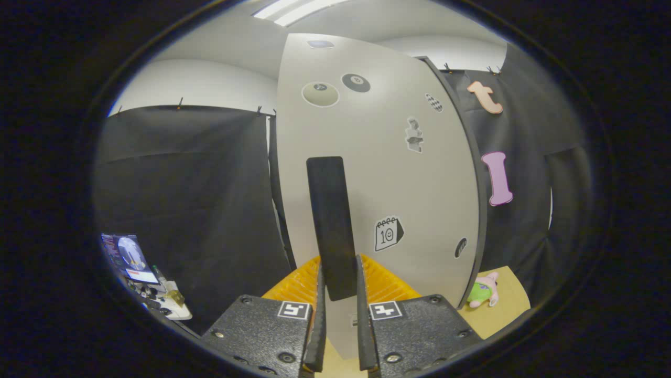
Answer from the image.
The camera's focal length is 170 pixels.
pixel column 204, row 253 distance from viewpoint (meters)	0.598
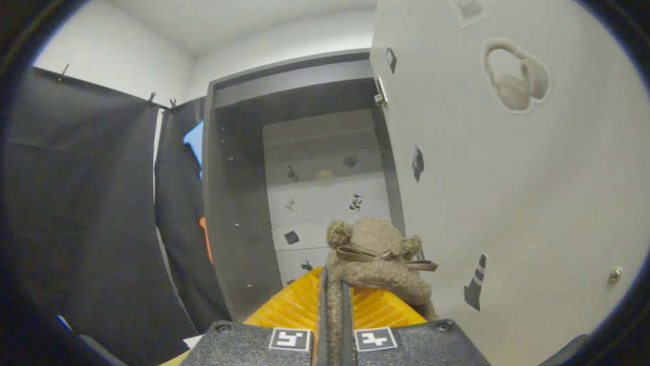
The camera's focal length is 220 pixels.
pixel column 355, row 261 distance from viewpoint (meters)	0.125
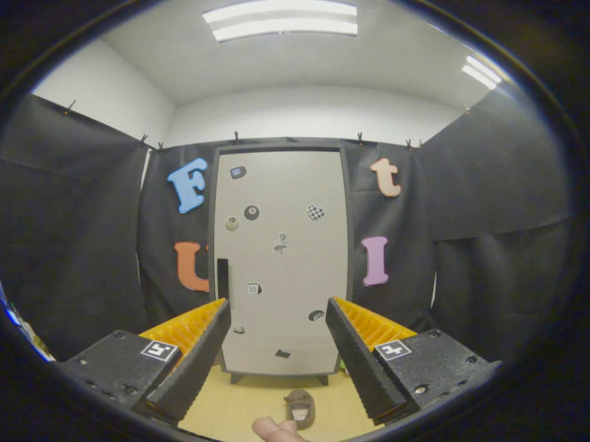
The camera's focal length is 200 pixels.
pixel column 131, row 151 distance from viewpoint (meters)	0.915
